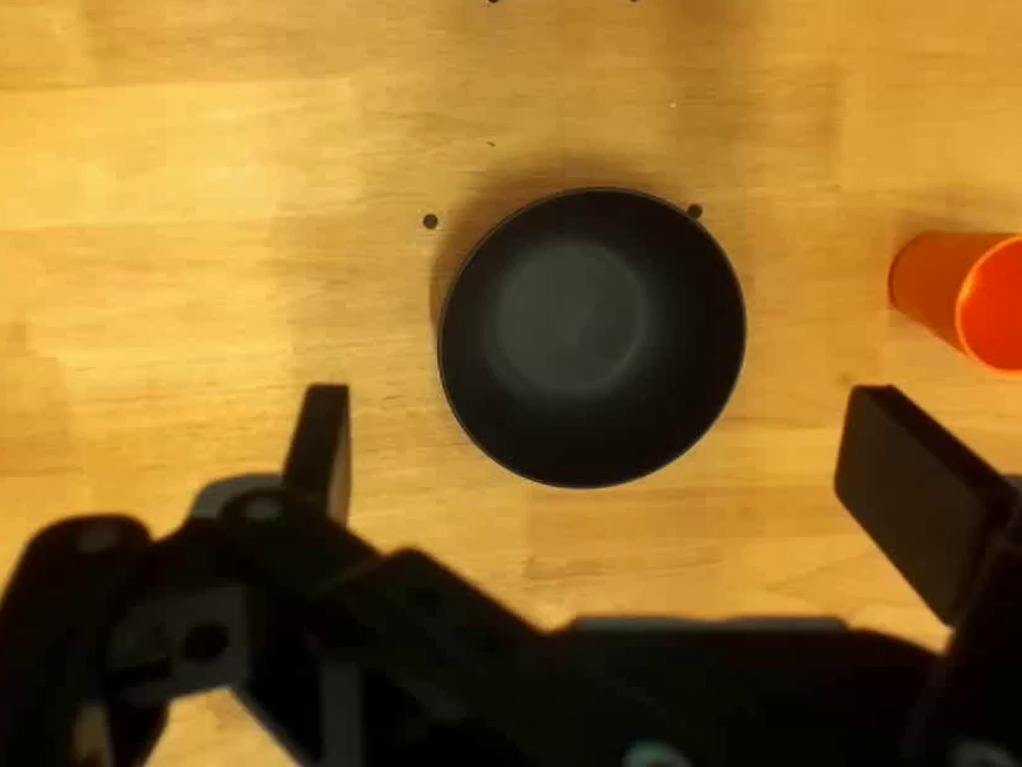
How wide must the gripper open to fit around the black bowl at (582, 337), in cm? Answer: 17.2
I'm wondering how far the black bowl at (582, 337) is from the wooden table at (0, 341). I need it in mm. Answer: 352
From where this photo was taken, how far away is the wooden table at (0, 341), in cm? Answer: 55.2
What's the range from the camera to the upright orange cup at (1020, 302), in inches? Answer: 21.8
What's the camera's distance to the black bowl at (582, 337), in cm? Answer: 56.4
